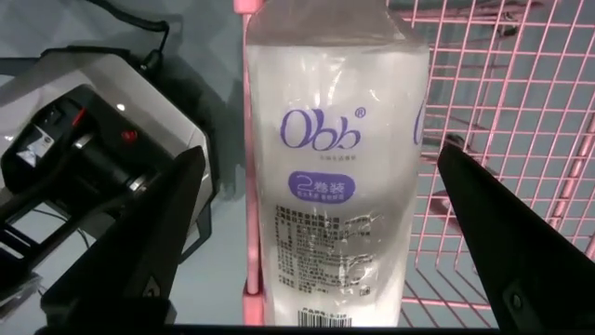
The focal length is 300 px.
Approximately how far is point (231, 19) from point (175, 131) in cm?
29.3

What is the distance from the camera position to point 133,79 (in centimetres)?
59.3

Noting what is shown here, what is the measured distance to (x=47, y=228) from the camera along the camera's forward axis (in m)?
0.883

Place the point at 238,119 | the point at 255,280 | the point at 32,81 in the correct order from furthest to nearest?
the point at 238,119
the point at 32,81
the point at 255,280

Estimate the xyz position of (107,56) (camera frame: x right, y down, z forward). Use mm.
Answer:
(-356, -207, 577)

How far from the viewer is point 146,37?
27.77 inches

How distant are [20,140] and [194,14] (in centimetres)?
47.8

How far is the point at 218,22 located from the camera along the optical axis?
0.696 m

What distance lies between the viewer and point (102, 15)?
0.696m

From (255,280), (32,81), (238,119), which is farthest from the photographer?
(238,119)

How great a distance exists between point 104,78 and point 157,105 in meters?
0.108

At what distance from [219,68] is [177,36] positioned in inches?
4.61

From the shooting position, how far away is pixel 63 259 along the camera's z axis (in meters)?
0.937

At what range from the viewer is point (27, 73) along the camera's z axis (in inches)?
23.34

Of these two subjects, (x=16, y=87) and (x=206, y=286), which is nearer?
(x=16, y=87)

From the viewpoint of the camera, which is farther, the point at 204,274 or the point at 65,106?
the point at 204,274

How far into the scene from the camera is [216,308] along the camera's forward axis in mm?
1049

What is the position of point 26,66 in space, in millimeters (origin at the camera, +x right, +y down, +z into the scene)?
(-532, -196, 605)

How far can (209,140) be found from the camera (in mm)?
654

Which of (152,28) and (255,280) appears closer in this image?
(255,280)

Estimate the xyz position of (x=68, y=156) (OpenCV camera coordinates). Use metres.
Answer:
(-0.503, -0.020, 0.676)

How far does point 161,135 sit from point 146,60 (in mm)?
150

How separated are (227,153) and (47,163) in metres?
0.399
